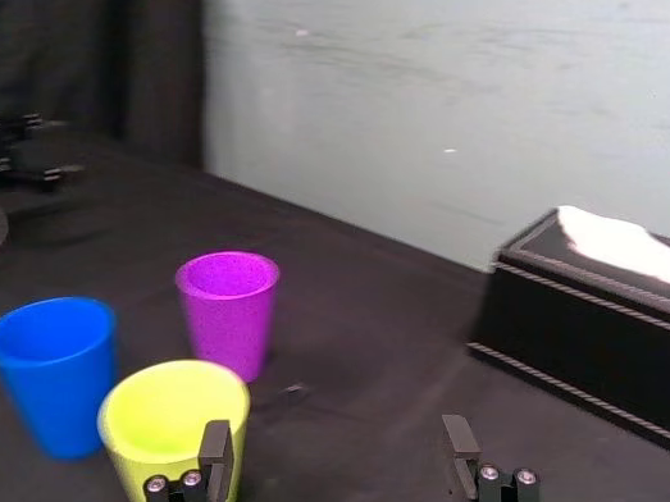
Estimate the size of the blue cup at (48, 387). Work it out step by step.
True size ≈ 9.1 cm
Edge pixels: (47, 300), (50, 454)
Size in the image = √((50 − 47)² + (454 − 300)²) = 154 px
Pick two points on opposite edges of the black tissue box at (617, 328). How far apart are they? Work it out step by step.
True size ≈ 9.9 cm
Edge pixels: (580, 404), (643, 275)
Size in the image = √((643 − 580)² + (404 − 275)²) = 144 px
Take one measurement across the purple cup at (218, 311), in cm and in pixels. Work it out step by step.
True size ≈ 5.9 cm
Edge pixels: (183, 305), (269, 320)
Size in the image = √((269 − 183)² + (320 − 305)²) = 87 px
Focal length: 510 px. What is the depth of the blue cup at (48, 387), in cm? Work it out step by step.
Distance = focal length × true size / size in the image = 510 × 9.1 / 154 = 30.1 cm
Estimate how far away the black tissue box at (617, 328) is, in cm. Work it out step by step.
Distance = focal length × true size / size in the image = 510 × 9.9 / 144 = 35.1 cm
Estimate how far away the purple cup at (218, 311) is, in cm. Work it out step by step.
Distance = focal length × true size / size in the image = 510 × 5.9 / 87 = 34.6 cm
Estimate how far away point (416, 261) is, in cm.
54.5
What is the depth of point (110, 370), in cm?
29.2
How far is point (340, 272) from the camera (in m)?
0.518
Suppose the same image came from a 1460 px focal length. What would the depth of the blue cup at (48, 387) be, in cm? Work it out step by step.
Distance = focal length × true size / size in the image = 1460 × 9.1 / 154 = 86.3 cm
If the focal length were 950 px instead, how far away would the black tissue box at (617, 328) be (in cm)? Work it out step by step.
Distance = focal length × true size / size in the image = 950 × 9.9 / 144 = 65.3 cm
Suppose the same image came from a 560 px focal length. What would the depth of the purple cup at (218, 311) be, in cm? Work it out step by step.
Distance = focal length × true size / size in the image = 560 × 5.9 / 87 = 38.0 cm
